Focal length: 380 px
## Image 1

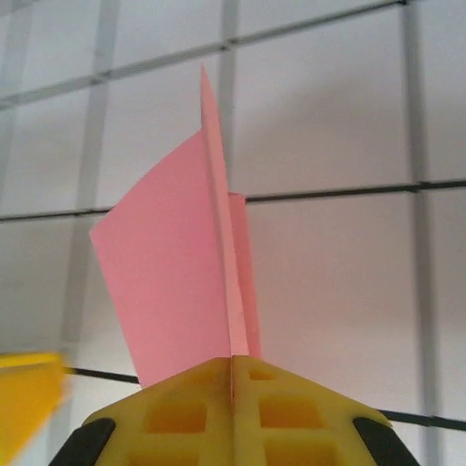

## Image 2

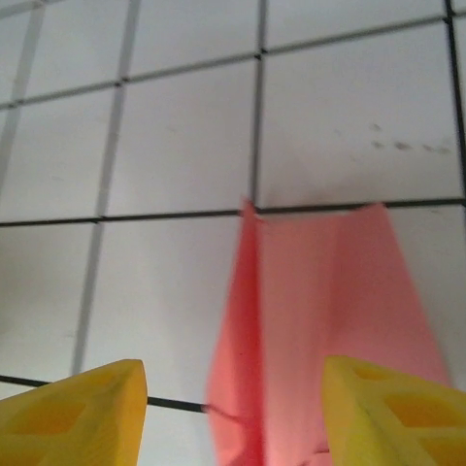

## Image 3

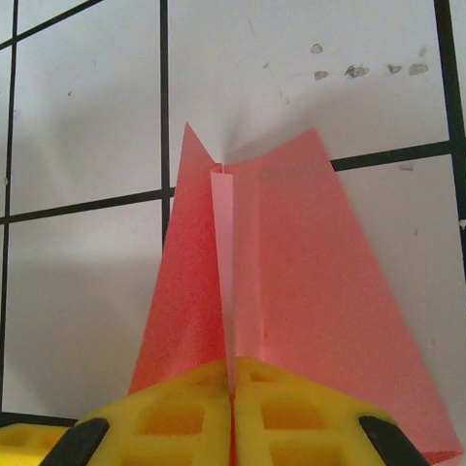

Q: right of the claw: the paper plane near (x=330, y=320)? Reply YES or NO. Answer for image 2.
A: YES
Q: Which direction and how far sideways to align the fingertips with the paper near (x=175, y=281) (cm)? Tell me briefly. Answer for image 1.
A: Maybe 3.0 cm left.
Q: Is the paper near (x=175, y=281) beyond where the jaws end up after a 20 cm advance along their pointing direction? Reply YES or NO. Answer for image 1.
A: NO
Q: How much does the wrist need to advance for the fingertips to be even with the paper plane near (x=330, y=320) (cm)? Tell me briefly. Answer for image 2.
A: Around 7.3 cm forward.
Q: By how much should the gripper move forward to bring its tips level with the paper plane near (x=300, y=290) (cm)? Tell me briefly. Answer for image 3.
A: 3.5 cm along the approach axis.
